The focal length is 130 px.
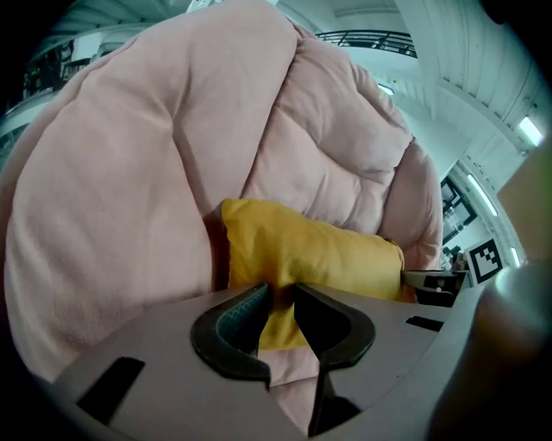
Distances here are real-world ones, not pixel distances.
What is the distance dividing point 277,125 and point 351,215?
0.750 ft

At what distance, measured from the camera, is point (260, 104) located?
0.413 ft

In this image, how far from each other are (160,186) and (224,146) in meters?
0.072

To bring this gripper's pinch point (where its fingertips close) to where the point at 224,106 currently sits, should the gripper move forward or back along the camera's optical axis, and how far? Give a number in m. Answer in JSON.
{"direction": "back", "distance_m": 0.021}

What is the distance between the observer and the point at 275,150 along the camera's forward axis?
176mm

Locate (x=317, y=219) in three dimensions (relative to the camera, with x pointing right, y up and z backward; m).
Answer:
(0.075, 0.003, -0.252)

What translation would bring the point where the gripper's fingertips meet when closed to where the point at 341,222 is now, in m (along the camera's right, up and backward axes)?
(0.127, 0.049, -0.159)

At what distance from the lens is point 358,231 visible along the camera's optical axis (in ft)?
0.894

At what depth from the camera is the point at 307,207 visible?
0.227m

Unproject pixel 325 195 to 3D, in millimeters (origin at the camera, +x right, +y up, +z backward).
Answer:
(85, 46, -234)

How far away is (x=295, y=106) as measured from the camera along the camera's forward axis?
15.9cm

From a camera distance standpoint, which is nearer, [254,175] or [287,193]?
[254,175]

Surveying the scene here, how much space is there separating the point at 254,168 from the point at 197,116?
10.2 centimetres

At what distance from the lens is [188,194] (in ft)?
0.305

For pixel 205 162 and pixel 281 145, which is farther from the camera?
pixel 281 145

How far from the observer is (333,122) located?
17.8cm

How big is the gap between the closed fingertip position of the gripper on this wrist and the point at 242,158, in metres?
0.139

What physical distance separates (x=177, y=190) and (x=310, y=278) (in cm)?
12.2

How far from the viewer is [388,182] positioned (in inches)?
10.45

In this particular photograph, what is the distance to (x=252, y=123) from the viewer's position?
12.9 centimetres

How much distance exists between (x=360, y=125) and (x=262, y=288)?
0.286 meters

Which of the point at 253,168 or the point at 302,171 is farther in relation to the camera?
the point at 302,171

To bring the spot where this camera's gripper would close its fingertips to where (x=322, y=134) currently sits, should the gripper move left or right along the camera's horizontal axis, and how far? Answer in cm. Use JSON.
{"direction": "right", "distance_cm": 6.3}

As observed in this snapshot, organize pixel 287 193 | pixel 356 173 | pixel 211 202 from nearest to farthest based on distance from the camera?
pixel 211 202 < pixel 287 193 < pixel 356 173

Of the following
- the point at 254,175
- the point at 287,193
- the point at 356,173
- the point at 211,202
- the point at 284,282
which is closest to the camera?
the point at 284,282

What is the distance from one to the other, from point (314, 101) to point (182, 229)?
23.9 cm

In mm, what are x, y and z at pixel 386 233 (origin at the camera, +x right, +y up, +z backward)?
(271, -34, -277)
